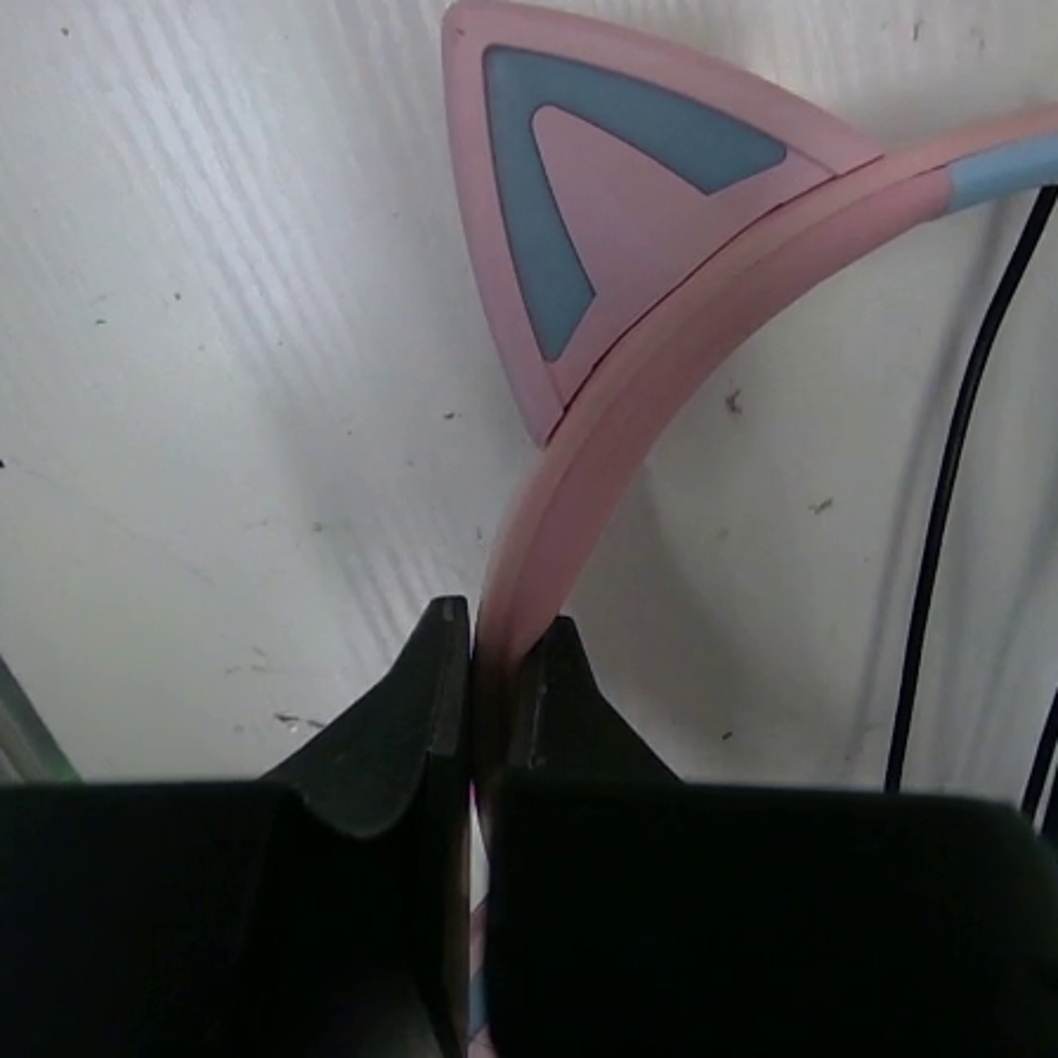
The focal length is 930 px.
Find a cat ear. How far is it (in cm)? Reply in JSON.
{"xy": [619, 149], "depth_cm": 11.2}
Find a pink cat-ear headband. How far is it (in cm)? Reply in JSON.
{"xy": [655, 197], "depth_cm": 11.3}
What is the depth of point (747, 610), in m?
0.179
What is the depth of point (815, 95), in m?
0.140
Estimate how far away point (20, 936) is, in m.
0.031
